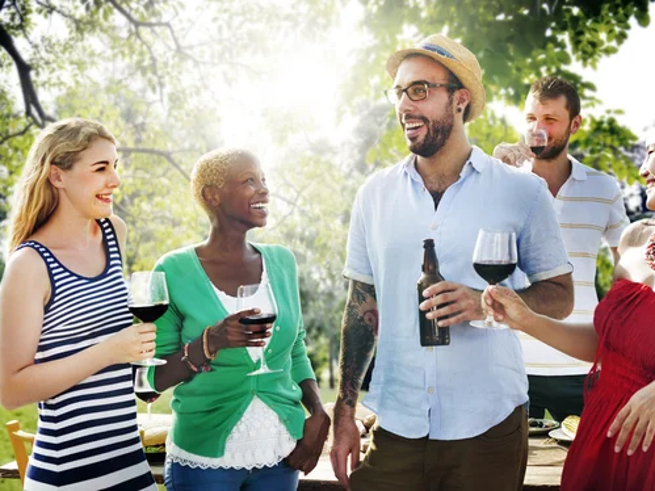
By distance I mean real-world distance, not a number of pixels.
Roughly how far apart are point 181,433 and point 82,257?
2.38 feet

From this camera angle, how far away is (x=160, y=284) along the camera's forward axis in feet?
8.42

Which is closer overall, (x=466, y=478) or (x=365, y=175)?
(x=466, y=478)

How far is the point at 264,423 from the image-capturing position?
275cm

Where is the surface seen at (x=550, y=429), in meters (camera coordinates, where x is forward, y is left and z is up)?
(3.71, -1.09, -0.90)

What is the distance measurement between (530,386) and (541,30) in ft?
10.8

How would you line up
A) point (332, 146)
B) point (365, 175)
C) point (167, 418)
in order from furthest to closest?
point (332, 146), point (365, 175), point (167, 418)

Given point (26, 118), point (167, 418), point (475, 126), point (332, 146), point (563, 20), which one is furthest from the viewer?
point (332, 146)

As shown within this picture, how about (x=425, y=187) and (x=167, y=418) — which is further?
(x=167, y=418)

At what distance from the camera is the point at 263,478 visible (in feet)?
8.95

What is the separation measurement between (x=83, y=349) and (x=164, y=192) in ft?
33.2

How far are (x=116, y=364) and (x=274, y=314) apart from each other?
0.59 meters

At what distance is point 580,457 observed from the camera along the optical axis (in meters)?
2.57

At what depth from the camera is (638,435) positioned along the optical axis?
7.60 feet

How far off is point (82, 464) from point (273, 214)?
9719mm

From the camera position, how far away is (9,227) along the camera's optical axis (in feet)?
9.12

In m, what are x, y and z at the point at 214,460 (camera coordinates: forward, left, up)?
(2.70, 0.40, -0.76)

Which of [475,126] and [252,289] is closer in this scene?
[252,289]

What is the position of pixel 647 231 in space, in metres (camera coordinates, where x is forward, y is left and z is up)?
(2.70, -1.14, 0.05)

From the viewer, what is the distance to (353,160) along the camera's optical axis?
26632 millimetres

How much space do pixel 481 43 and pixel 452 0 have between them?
0.51 metres

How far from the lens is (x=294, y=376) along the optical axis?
299cm

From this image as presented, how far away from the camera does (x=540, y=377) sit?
13.7 feet
